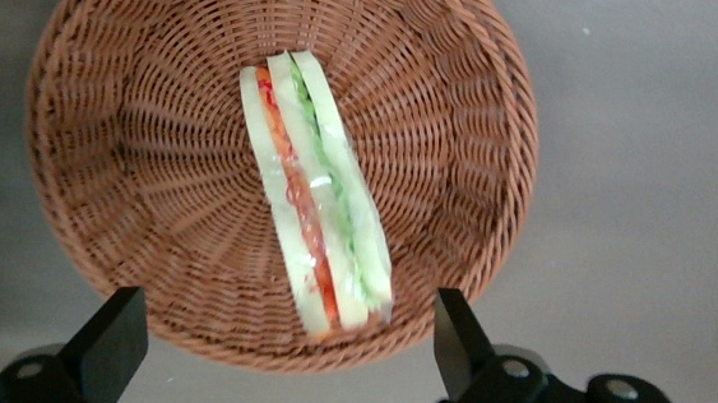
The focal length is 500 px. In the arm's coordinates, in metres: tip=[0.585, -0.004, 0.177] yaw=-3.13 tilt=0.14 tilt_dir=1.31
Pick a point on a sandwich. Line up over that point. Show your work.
Sandwich: pixel (323, 209)
Spot straight below the gripper: (313, 182)
Offset right in the picture ≈ 0.005 m
Offset up in the picture ≈ -0.012 m
Picture right, in the arm's axes = (cos(yaw), sin(yaw)) = (cos(-3.13), sin(-3.13)) = (-1.000, -0.012)
Picture up, in the arm's axes = (-sin(yaw), cos(yaw)) = (0.012, -1.000)
Move = offset right · picture right + offset up · picture up = 0.005 · (-1.000, -0.012) + (-0.012) · (0.012, -1.000) = (-0.005, 0.012) m
Target = tip + move = (0.585, -0.004) + (-0.005, 0.012) = (0.580, 0.008) m
Distance to move = √((-0.005)² + 0.012²) = 0.013 m
Already lined up (within 0.02 m)? 0.013 < 0.02, so yes
